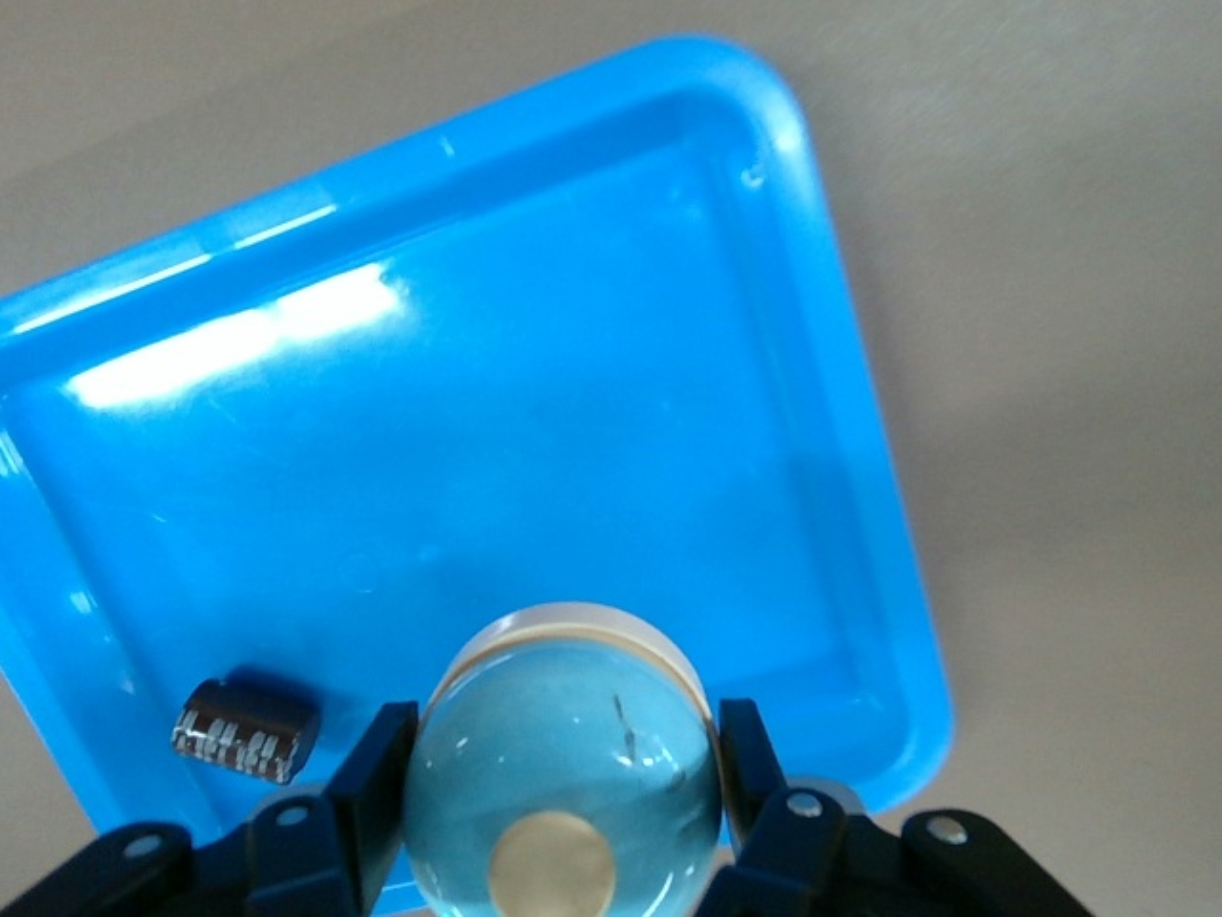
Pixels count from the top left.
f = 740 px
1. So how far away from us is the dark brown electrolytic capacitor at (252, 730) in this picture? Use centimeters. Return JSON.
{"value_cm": 27.7}
